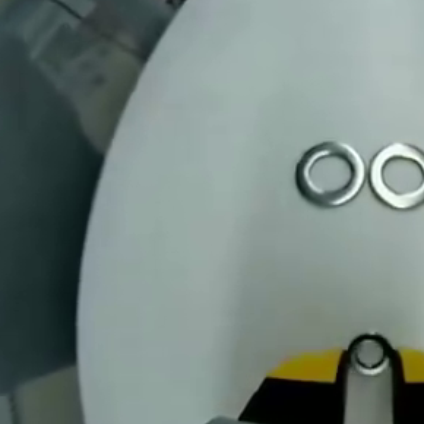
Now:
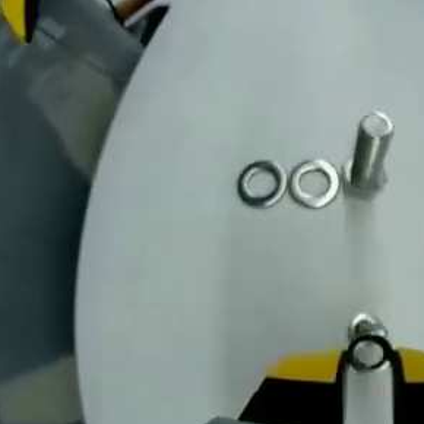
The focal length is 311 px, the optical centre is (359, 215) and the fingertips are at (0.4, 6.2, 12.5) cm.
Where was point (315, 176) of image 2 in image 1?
[400, 165]
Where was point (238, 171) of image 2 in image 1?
[296, 156]
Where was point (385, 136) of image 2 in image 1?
out of view
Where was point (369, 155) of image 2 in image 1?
out of view
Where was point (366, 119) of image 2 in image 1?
out of view
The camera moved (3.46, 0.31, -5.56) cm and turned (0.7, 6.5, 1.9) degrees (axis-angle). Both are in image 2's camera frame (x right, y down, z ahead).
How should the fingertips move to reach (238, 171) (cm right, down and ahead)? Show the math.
Same point in image 1: (296, 156)
Lens distortion: too large to triangulate
Estimated depth ≈ 21.3 cm
Right of the camera ≈ -8.8 cm
Down from the camera ≈ -3.3 cm
Offset = (right, down, depth) - fingertips = (-8.8, -3.3, 21.3) - (0.4, 6.2, 12.5) = (-9.2, -9.5, 8.8) cm
If I closed now, would that point be between the fingertips? no
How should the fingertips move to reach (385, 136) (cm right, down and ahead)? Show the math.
Same point in image 1: out of view, so can't triangulate
Estimated depth ≈ 15.8 cm
Right of the camera = (x - centre x) × depth / focal length = (385 - 359) × 15.8 / 311 = 1.3 cm
Down from the camera = (y - centre y) × depth / focal length = (136 - 215) × 15.8 / 311 = -4.0 cm
Offset = (right, down, depth) - fingertips = (1.3, -4.0, 15.8) - (0.4, 6.2, 12.5) = (0.9, -10.2, 3.3) cm
If I closed now, would that point be between the fingertips? no
